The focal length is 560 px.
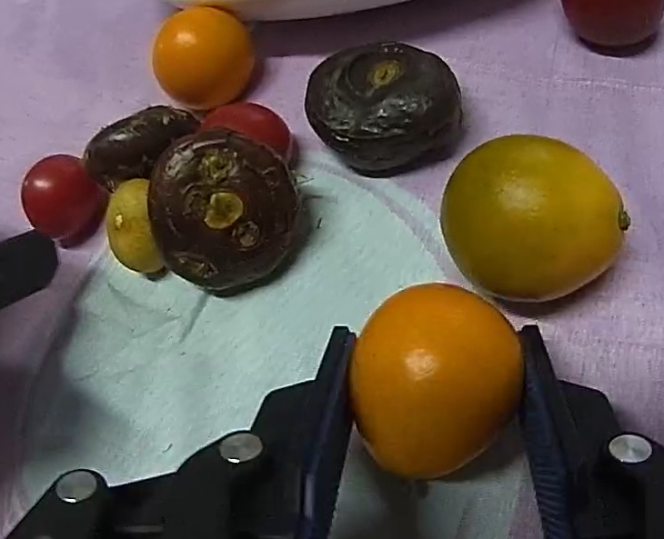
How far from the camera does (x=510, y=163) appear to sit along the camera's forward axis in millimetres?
111

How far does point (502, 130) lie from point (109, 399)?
0.466ft

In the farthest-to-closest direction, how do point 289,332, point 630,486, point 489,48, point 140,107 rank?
point 140,107
point 489,48
point 289,332
point 630,486

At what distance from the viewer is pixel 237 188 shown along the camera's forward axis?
5.54 inches

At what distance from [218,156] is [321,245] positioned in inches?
1.51

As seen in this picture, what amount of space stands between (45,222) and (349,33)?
5.24 inches

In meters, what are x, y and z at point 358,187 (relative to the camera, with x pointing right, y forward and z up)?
(0.008, 0.163, 0.024)

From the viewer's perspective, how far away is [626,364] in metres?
0.114

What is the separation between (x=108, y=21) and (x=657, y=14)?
0.887 feet

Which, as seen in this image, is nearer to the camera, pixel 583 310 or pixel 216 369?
pixel 583 310

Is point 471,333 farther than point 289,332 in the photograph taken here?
No

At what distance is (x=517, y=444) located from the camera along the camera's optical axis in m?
0.115

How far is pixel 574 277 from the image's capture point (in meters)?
0.109

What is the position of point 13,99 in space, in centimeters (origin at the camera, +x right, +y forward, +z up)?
(-18.4, 26.8, 8.6)

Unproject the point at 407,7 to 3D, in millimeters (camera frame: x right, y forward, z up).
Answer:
(27, 198, 101)

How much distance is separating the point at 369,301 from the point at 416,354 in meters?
0.045

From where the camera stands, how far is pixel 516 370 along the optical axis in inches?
4.05

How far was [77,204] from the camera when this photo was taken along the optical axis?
18.2 centimetres

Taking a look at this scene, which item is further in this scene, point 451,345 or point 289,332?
point 289,332

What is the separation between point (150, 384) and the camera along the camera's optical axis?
0.153 meters

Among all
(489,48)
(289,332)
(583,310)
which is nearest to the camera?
(583,310)

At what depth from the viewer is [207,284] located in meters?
0.153

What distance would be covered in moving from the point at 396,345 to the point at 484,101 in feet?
0.320
